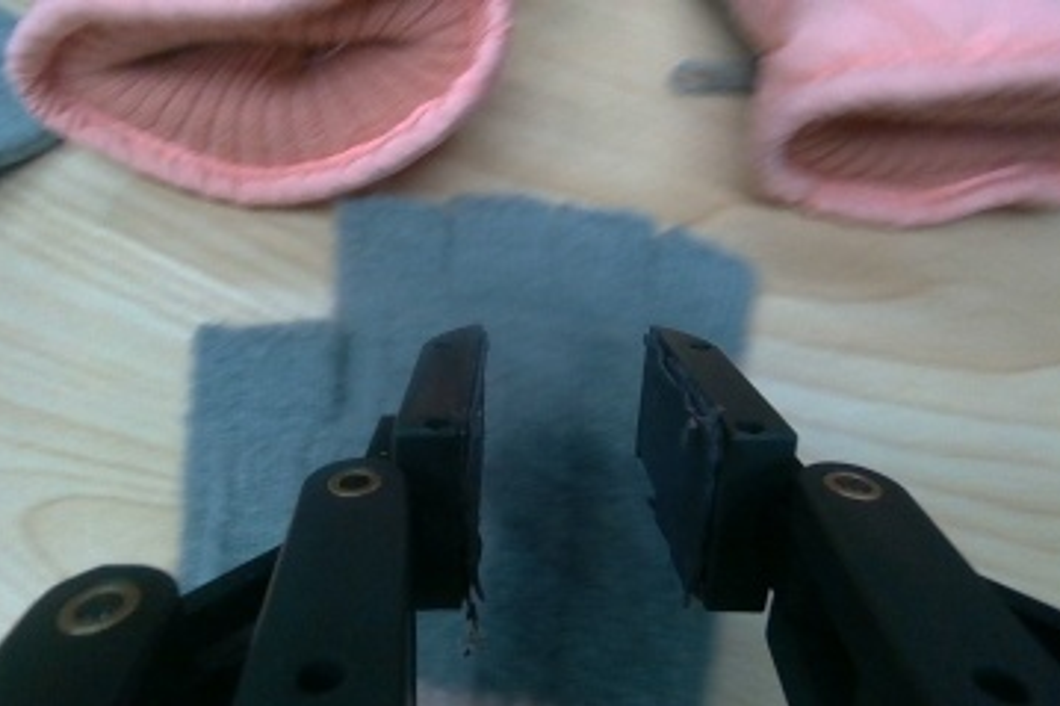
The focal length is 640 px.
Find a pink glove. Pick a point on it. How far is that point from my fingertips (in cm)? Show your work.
Where the fingertips would meet: pixel (551, 391), depth ~ 11.2 cm
Pink glove: pixel (270, 101), depth ~ 13.6 cm
Forward = object depth - fingertip depth = 13.6 - 11.2 = 2.4 cm
Right of the fingertips ~ -5.8 cm
Down from the fingertips ~ -6.0 cm
Distance = sqrt(forward**2 + right**2 + down**2) = sqrt(2.4**2 + (-5.8)**2 + (-6.0)**2) = 8.7 cm
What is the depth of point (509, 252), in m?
0.130
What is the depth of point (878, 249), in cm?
15.7
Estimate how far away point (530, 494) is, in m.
0.110
